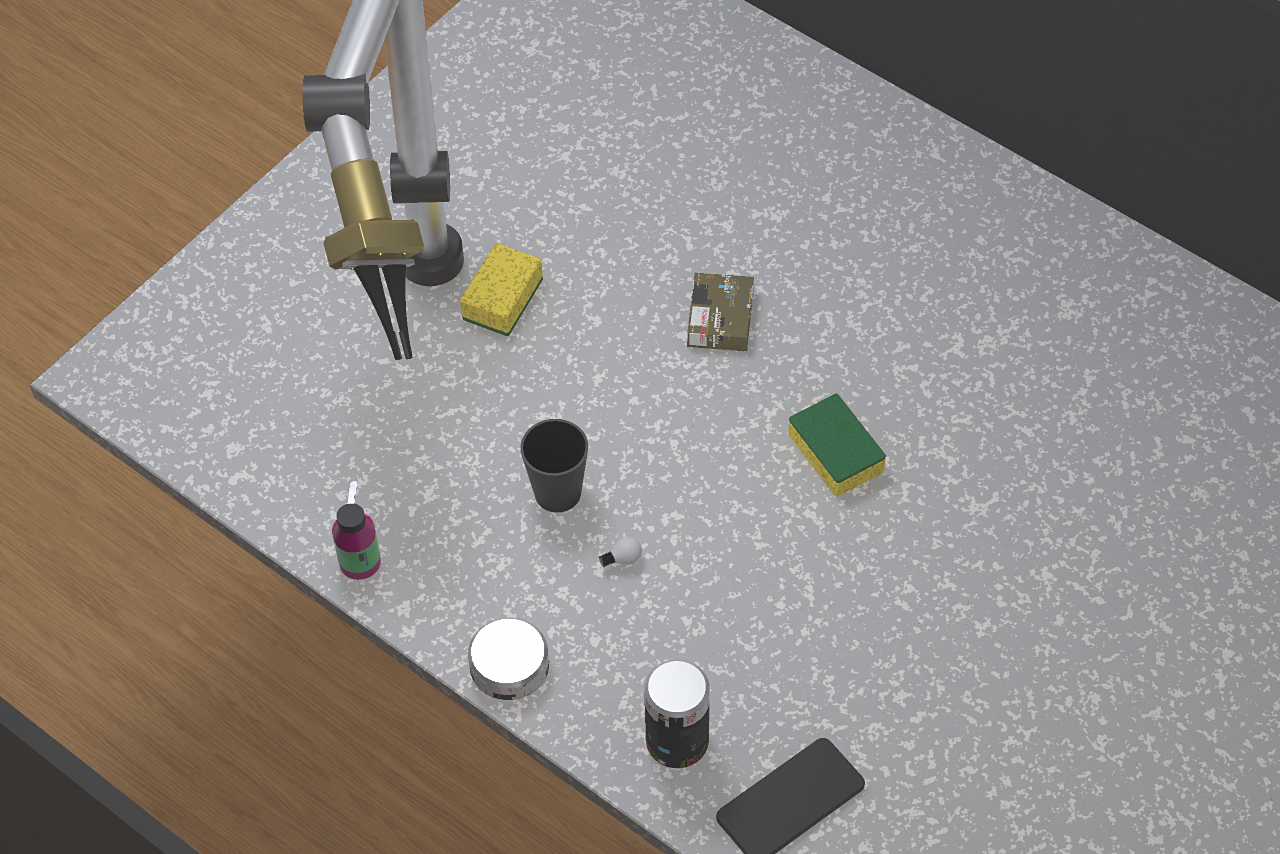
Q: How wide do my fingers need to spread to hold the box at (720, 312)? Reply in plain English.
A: A gripper closing on the box at (720, 312) needs an opening of about 0.07 m.
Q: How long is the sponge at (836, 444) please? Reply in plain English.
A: The object referred to as the sponge at (836, 444) is roughly 0.11 m long.
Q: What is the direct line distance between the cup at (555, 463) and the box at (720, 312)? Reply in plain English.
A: Measured in 3D, the distance from the cup at (555, 463) to the box at (720, 312) is 0.28 m.
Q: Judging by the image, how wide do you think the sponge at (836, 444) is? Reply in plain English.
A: Width-wise, the sponge at (836, 444) comes in at 0.07 m.
